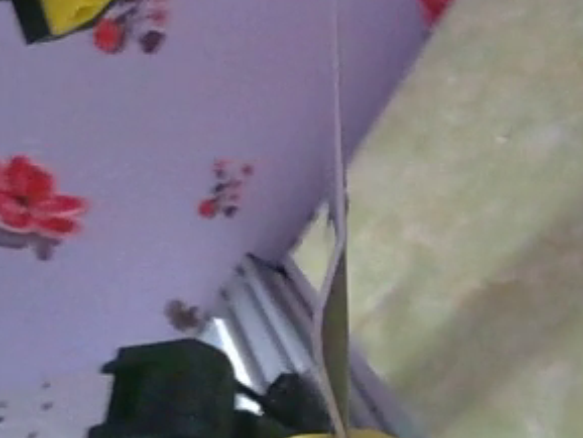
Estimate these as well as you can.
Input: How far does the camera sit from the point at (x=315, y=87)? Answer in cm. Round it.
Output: 77cm or so.
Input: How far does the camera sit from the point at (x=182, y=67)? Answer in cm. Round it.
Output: 73cm or so.
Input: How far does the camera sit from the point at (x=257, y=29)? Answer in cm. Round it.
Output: 74cm or so.
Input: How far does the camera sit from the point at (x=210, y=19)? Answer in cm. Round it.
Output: 72cm or so.
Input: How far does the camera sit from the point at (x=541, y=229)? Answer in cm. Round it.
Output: 46cm or so.
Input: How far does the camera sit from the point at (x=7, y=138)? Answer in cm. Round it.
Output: 71cm or so.
